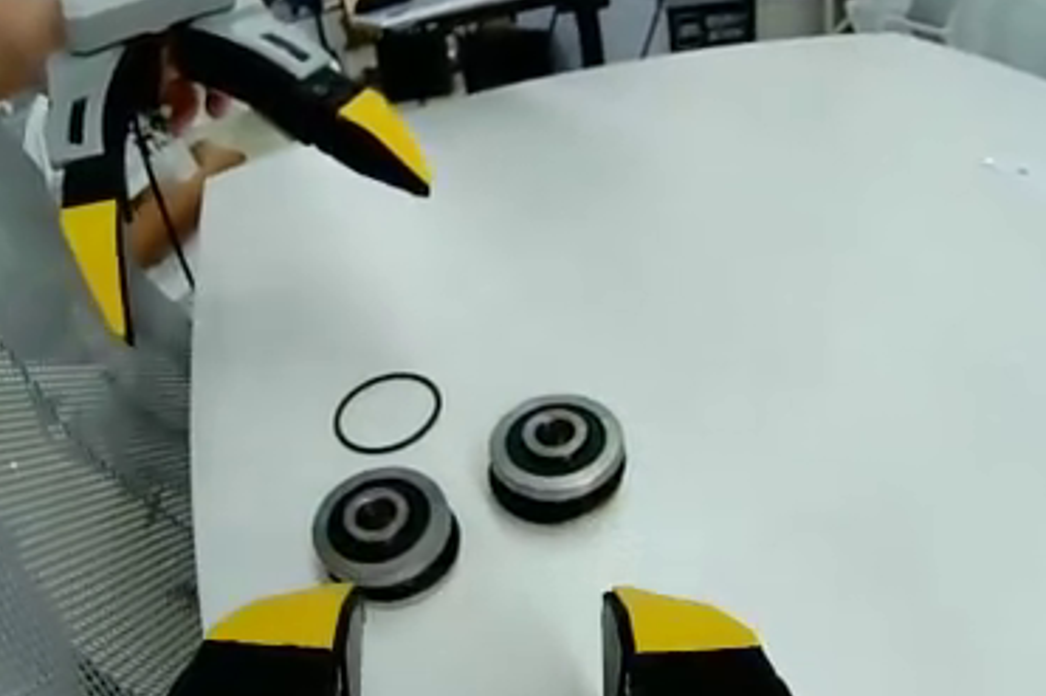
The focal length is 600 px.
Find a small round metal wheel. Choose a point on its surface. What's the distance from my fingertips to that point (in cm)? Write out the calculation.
Where the fingertips would meet: pixel (503, 567), depth ~ 12.5 cm
Small round metal wheel: pixel (554, 446), depth ~ 17.7 cm
Ahead = object depth - fingertip depth = 17.7 - 12.5 = 5.2 cm
Right of the fingertips ~ 1.7 cm
Down from the fingertips ~ -1.5 cm
Straight-line distance = sqrt(ahead**2 + right**2 + down**2) = sqrt(5.2**2 + 1.7**2 + (-1.5)**2) = 5.7 cm
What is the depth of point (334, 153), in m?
0.228
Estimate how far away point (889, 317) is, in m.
0.223
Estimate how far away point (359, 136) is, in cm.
21.9
